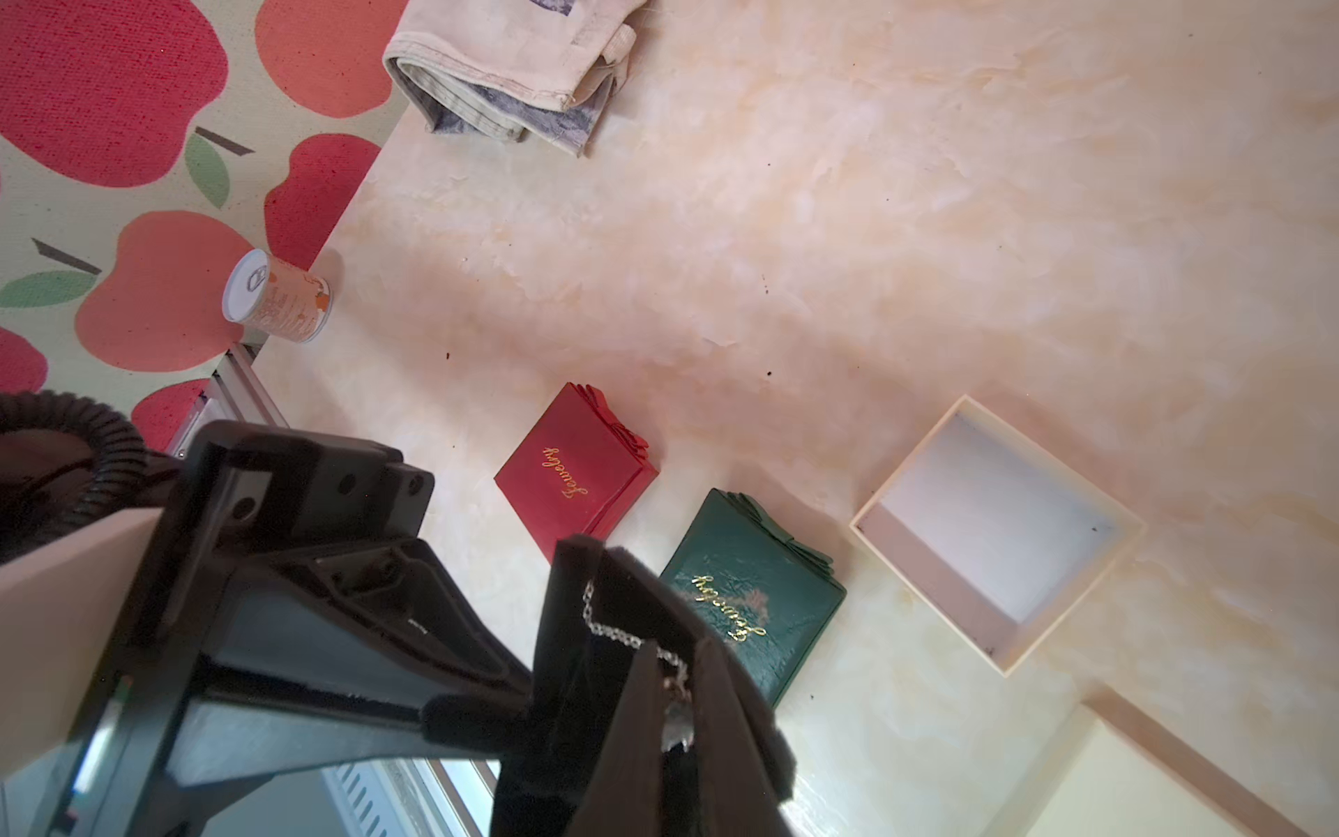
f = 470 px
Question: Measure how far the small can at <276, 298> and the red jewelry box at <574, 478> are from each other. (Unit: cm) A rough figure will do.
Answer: 40 centimeters.

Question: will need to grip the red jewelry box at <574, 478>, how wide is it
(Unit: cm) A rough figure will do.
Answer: 8 centimeters.

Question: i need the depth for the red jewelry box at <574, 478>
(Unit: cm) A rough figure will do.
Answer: 30 centimeters.

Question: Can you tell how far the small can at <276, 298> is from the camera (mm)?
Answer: 471 millimeters.

